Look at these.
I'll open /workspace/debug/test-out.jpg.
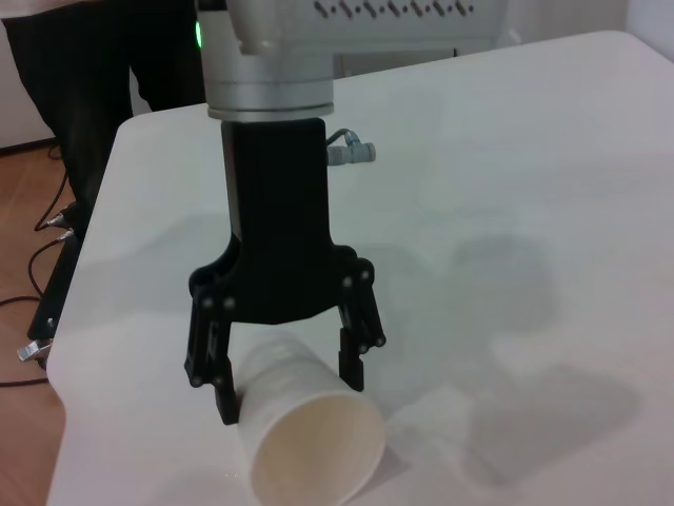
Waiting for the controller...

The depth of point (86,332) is 47 centimeters.
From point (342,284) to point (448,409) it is 13 centimeters.
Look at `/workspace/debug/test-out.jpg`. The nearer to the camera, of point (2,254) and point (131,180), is point (131,180).
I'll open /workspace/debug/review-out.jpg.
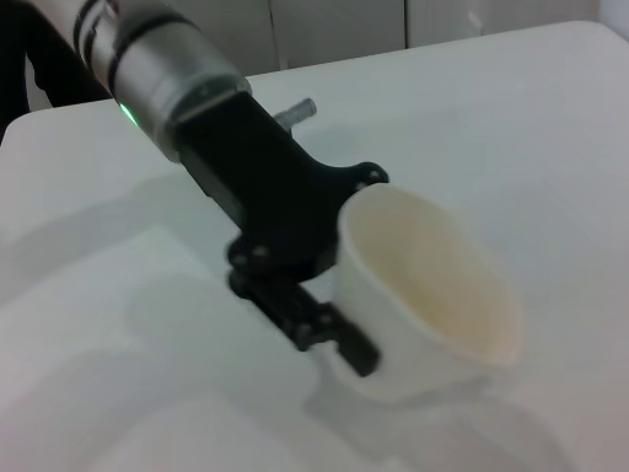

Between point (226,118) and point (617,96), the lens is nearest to point (226,118).
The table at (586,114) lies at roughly 65 centimeters from the camera.
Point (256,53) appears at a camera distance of 179 centimeters.
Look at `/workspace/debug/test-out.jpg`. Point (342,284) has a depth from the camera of 30 centimeters.
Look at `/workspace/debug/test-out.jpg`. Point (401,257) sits 50 centimeters from the camera.
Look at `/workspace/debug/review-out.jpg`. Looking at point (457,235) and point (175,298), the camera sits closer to point (457,235).
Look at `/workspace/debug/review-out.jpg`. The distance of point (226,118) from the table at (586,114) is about 41 centimeters.
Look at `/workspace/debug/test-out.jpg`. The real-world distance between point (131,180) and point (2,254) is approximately 166 centimeters.
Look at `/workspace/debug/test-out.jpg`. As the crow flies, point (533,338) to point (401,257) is 12 centimeters.
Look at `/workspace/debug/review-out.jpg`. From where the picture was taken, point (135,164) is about 64 centimeters away.
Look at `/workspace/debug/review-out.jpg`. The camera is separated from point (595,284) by 48 centimeters.
